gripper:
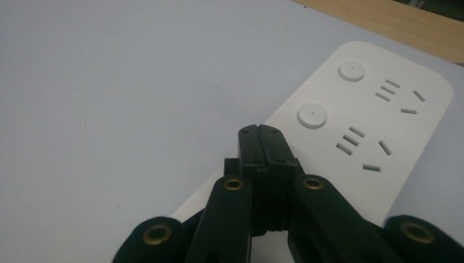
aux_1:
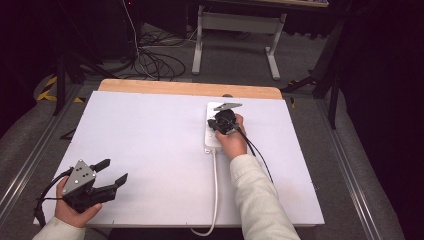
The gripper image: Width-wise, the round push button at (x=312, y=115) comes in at 1.4 cm.
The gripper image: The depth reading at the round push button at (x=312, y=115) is 12.3 cm.
